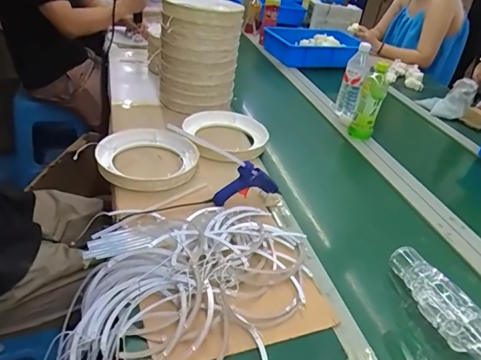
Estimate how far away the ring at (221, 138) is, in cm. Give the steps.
Endpoints: (182, 129), (267, 129)
Actual span ~ 21.9 cm
Span in pixels = 267 - 182 = 85 px
Focal length ~ 400 px
Distance from the camera = focal length * actual span / span in pixels = 400 * 21.9 / 85 = 103.1 cm
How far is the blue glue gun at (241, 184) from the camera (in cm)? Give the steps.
Endpoints: (212, 201), (278, 186)
Actual span ~ 13.5 cm
Span in pixels = sqrt((278 - 212)**2 + (201 - 186)**2) = 68 px
Distance from the camera = focal length * actual span / span in pixels = 400 * 13.5 / 68 = 79.4 cm
